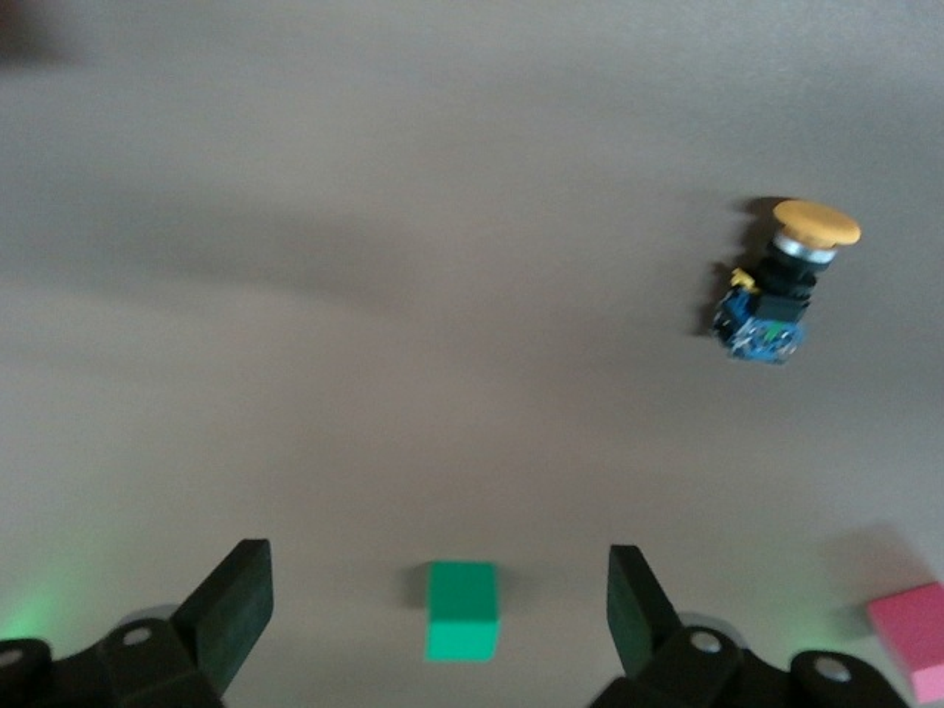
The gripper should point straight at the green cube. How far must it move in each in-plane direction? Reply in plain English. 0.001 m to the right and 0.126 m down to line up with the green cube.
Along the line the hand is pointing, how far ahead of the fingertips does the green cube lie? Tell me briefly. Roughly 0.241 m.
